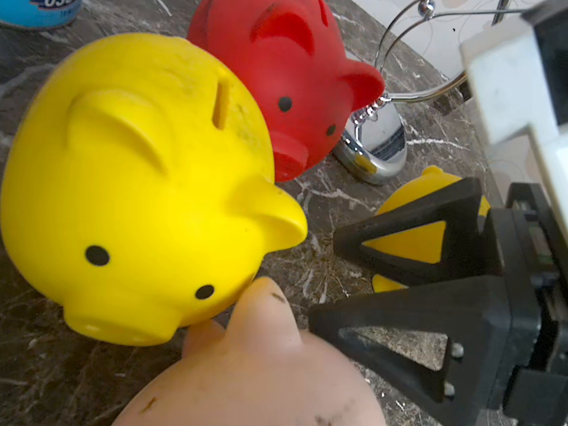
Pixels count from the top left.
Along the viewing direction, how far away is the large yellow piggy bank?
~12.2cm
I'm wondering whether the large yellow piggy bank is less wide than 4cm. Reply YES or NO.
NO
